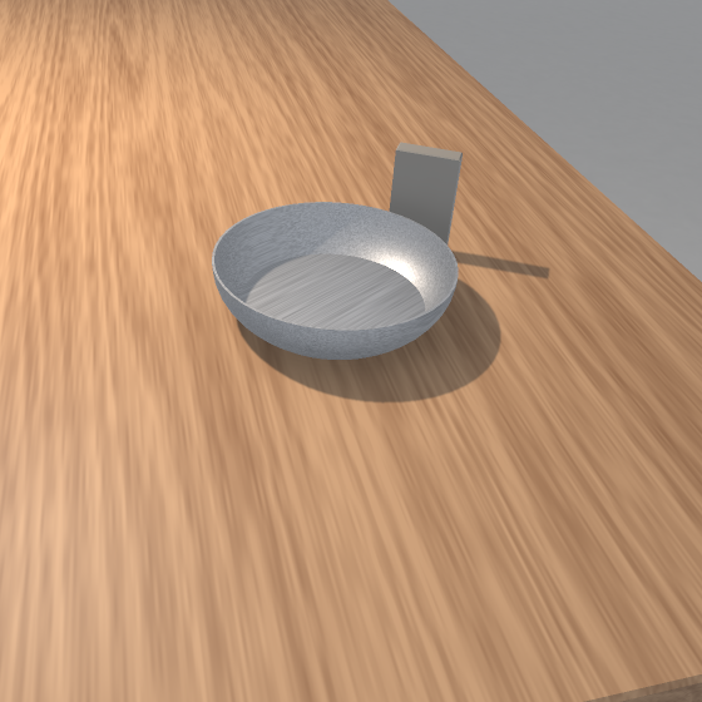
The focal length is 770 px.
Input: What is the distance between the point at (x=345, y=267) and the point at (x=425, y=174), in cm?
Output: 8
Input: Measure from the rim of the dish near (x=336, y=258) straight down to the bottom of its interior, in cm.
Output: 3
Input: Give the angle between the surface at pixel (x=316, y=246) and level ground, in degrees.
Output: 48
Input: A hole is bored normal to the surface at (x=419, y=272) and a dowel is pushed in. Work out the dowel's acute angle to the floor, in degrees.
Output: 39
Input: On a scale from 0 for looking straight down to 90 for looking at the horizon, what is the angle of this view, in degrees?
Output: 53
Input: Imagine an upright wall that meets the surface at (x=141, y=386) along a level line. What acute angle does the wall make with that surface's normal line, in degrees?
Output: 0
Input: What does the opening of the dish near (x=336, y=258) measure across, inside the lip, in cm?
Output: 14
